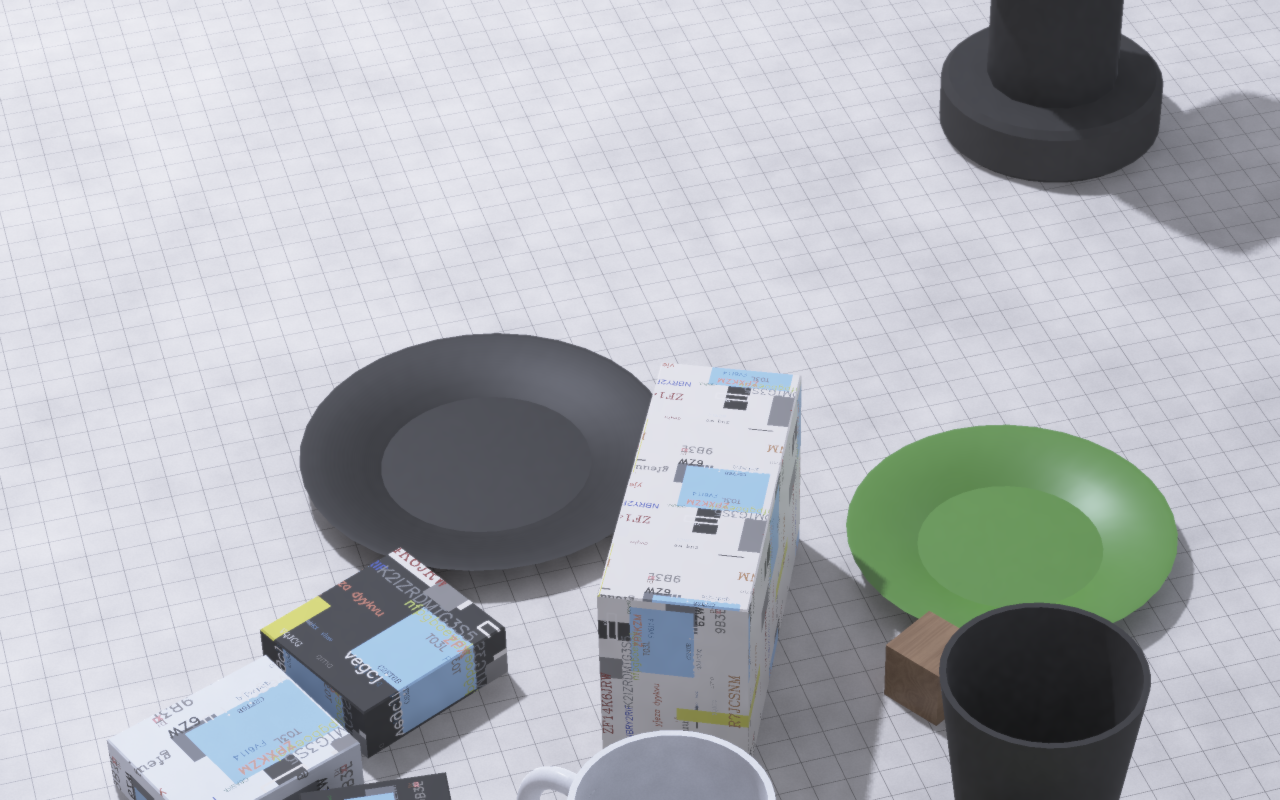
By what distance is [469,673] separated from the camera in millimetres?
1559

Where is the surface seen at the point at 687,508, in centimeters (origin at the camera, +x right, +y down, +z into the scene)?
(2.1, 4.9, 151.1)

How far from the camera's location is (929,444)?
5.518 ft

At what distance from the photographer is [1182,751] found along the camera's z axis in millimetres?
1530

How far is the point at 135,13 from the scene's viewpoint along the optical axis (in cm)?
203.9

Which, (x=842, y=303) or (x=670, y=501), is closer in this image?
(x=670, y=501)

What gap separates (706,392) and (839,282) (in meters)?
0.26

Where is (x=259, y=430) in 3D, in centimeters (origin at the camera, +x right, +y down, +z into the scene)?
(-19.6, 1.6, 172.4)

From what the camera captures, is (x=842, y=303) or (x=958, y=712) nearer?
(x=958, y=712)

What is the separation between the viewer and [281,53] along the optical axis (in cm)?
200.1

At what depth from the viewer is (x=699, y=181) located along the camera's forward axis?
188.9cm

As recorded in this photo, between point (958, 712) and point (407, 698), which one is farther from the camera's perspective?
point (407, 698)

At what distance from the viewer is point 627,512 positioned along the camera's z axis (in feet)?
4.95

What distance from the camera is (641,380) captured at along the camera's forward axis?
68.90 inches

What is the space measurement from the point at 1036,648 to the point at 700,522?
16.1 cm

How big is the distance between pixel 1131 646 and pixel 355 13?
79.3 centimetres

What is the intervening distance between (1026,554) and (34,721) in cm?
48.1

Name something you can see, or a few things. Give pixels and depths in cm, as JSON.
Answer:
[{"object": "plate", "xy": [1010, 525], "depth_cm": 164.8}]
